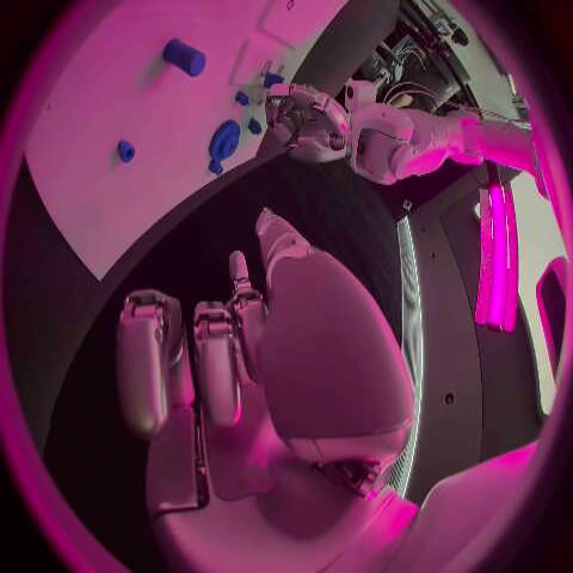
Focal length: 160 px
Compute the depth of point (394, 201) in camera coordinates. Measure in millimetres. 2103 mm
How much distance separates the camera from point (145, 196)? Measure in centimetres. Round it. 15 cm
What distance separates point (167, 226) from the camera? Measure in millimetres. 249 mm
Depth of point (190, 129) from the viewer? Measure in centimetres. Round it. 14 cm
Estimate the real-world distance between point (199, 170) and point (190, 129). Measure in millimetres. 80 mm
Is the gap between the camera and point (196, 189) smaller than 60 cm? Yes
